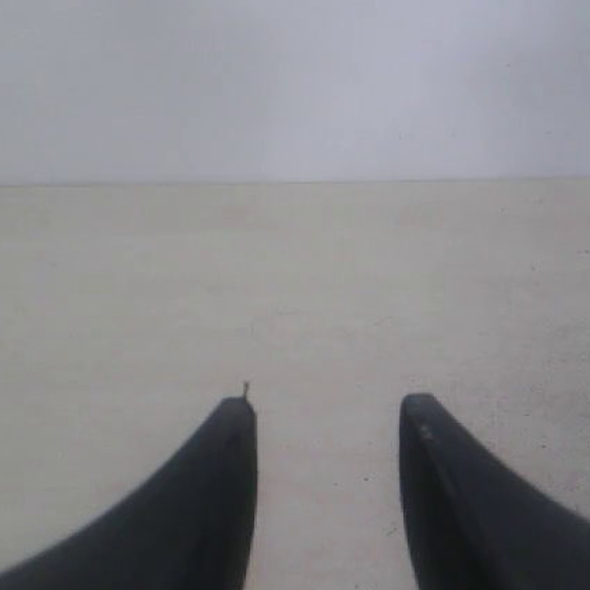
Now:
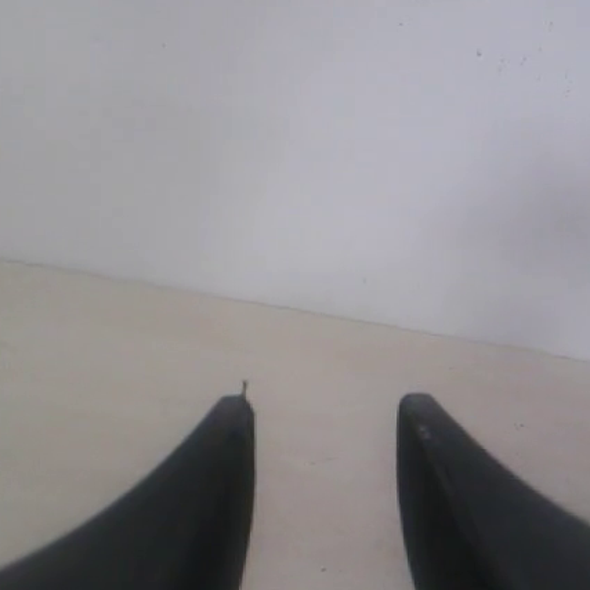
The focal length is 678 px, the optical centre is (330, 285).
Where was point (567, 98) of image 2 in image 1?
out of view
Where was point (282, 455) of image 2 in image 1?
[340, 323]
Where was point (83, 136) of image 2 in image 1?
[78, 37]
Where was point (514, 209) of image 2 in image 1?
[550, 24]
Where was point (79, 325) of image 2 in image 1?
[119, 234]
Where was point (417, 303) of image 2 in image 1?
[459, 150]
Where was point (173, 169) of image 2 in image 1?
[176, 55]
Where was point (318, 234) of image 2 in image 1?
[341, 96]
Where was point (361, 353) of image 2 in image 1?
[407, 213]
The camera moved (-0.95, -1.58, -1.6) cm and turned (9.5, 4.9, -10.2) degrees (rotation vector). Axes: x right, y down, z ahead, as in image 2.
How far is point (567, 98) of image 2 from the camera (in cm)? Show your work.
Same point in image 1: out of view, so can't triangulate
Estimated depth ≈ 51.3 cm
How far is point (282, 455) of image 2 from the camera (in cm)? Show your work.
Same point in image 1: (340, 323)
Lens distortion: small
With the camera's turn undone = (340, 323) rotated by (-9.5, -4.9, 10.2) degrees = (264, 434)
Parallax in y = 434 - 455 = -21 px
Pixels from centre = 434 - 285 = 149 px
Depth = (focal length × move down - pixels from centre × move ahead) / parallax = (678 × (-1.58) - 149 × (-1.6)) / (-21) = (-1071.24 - (-238.4)) / (-21) = -832.84 / (-21) = 39.7 cm
